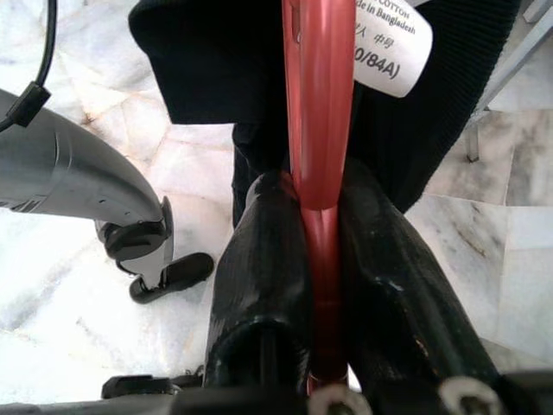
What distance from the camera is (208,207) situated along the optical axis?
0.87m

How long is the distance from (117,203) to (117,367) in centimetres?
53.5

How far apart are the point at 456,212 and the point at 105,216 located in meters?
0.84

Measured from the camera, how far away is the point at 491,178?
0.94 metres

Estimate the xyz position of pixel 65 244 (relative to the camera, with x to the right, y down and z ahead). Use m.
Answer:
(-0.507, 0.097, 0.829)

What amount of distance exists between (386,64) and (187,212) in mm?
810

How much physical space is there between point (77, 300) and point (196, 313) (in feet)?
0.91

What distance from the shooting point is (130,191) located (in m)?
0.36

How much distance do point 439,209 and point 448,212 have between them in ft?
0.08

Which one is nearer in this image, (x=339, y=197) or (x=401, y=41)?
(x=339, y=197)

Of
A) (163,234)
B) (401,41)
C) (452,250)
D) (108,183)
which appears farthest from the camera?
(452,250)

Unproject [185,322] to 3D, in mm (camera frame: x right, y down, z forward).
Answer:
(-201, 259, 758)

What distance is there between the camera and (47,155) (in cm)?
26.8

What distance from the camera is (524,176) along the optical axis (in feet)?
3.12

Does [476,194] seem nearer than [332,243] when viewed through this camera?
No

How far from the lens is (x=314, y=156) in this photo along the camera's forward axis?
0.201 ft

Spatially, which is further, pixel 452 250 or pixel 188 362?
pixel 452 250

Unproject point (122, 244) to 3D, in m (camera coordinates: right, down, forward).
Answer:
(-0.182, 0.048, 0.409)

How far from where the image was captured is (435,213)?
0.90 meters

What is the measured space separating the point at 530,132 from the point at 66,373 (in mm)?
1329

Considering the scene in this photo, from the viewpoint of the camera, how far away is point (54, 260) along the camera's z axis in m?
0.82

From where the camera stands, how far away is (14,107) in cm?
22.3

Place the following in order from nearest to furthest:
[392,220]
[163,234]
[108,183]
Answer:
1. [392,220]
2. [108,183]
3. [163,234]
